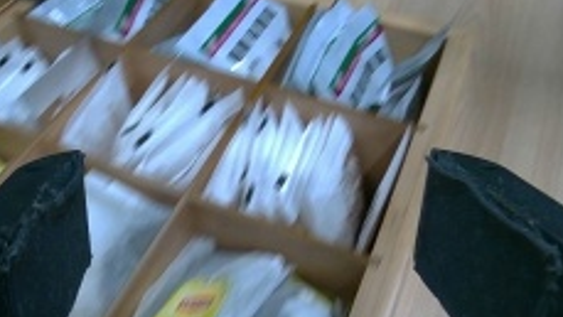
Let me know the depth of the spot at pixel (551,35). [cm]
41.0 centimeters

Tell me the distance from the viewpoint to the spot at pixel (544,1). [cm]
44.2 centimeters

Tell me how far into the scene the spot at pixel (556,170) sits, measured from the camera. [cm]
31.8 centimeters

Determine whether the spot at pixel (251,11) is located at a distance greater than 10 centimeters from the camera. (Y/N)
Y

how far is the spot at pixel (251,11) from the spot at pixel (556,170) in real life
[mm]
191 millimeters

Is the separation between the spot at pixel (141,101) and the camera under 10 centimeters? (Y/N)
N

